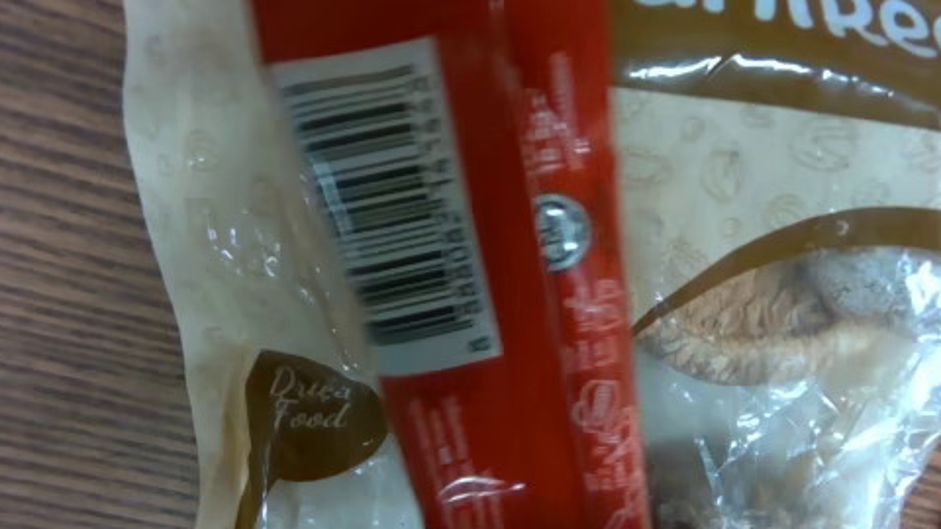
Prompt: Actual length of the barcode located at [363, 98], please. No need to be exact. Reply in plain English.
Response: The longest measurement of the barcode located at [363, 98] is around 3 cm.

